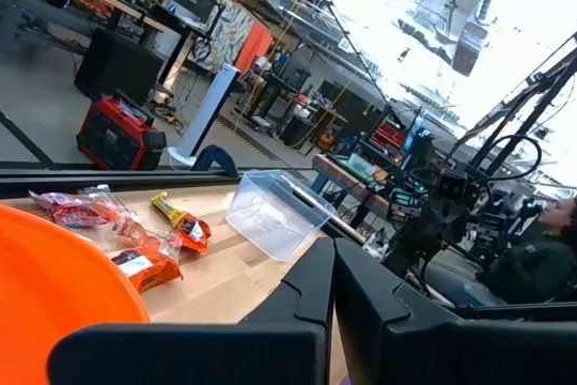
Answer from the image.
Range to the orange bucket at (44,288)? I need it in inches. about 6.8 inches
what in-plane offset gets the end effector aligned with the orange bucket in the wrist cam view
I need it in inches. left 5.6 inches, then down 1.9 inches
